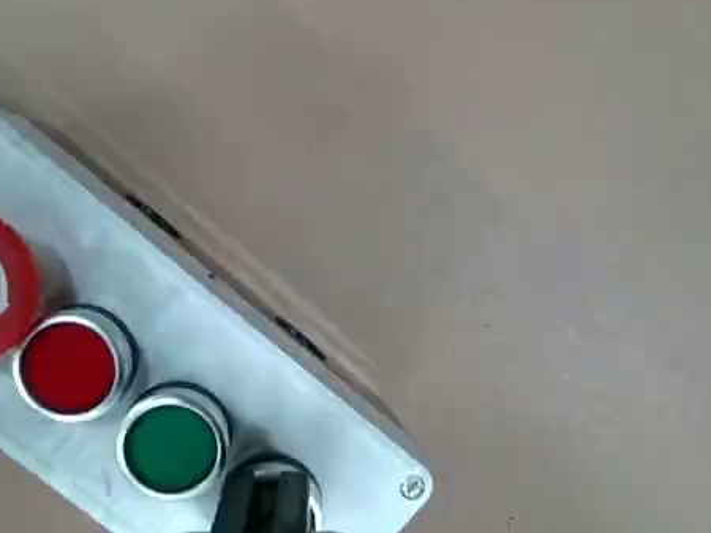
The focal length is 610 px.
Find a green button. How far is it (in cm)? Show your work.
Position in the image: (171, 446)
Edges: (139, 417), (203, 480)
Size in pixels = sqrt((203 - 139)^2 + (480 - 417)^2) = 90 px
Real size ≈ 2.3 cm
Distance from the camera = focal length * real size / size in pixels = 610 * 2.3 / 90 = 15.6 cm
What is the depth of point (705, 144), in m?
0.233
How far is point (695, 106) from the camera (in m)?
0.231
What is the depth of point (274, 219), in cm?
23.1
